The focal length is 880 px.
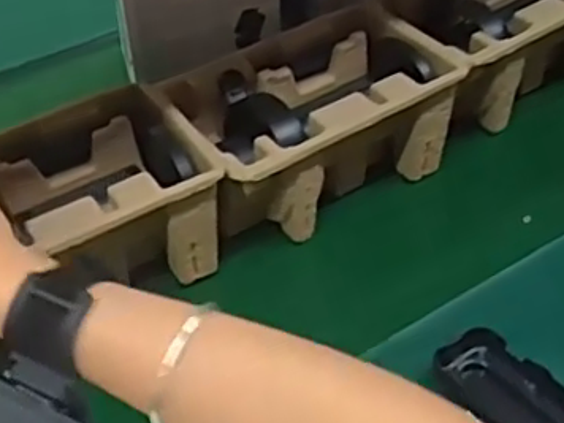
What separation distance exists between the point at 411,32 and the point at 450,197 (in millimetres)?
146

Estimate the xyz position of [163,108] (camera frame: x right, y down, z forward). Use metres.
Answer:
(-0.093, -0.081, 0.686)

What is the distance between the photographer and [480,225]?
29.71 inches

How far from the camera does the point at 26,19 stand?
1019mm

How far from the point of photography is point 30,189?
655 millimetres

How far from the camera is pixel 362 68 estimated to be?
2.510 feet

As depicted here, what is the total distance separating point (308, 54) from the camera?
0.758 m

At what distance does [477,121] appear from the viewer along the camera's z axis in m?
0.825

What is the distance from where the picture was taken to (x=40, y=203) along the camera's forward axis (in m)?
0.656

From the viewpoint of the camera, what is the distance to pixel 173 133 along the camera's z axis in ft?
2.157

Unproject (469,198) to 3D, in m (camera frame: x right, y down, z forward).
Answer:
(0.162, -0.011, 0.765)

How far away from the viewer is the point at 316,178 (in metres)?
0.689

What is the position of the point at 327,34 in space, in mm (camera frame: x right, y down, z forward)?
(39, -156, 772)
